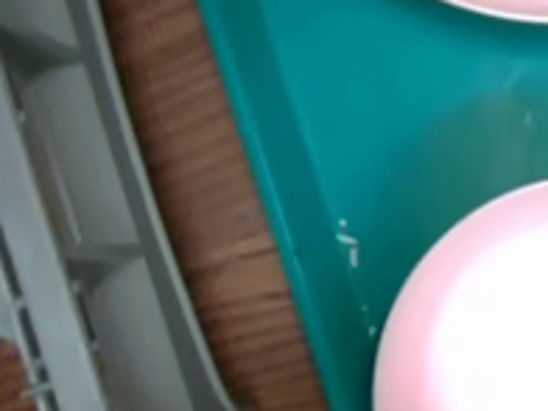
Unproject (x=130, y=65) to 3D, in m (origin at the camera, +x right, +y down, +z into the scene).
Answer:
(-0.043, -0.043, 0.309)

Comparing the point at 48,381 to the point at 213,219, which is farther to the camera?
the point at 213,219

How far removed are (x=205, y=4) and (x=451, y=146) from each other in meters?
0.09

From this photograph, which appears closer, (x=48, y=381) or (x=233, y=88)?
(x=48, y=381)

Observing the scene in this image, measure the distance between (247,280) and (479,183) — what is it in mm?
80

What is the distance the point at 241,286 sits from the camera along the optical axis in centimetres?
29.9

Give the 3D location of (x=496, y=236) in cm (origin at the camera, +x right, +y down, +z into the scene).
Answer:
(6.2, 0.8, 25.2)

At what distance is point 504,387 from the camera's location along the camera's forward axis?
0.903 ft

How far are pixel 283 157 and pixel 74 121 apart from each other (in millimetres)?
65

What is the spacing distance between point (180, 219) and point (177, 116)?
0.107 feet

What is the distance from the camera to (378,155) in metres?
0.29

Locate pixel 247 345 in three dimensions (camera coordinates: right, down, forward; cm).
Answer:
(-0.7, 4.4, 29.7)

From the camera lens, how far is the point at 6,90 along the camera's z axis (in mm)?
207

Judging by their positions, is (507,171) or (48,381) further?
(507,171)

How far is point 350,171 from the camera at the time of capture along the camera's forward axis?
0.959 feet

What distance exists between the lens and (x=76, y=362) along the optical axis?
0.654ft

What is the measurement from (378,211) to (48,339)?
121mm

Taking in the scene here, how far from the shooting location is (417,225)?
287 millimetres

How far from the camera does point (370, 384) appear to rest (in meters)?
0.28

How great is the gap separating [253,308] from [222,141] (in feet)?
0.18

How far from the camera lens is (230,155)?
0.30 meters
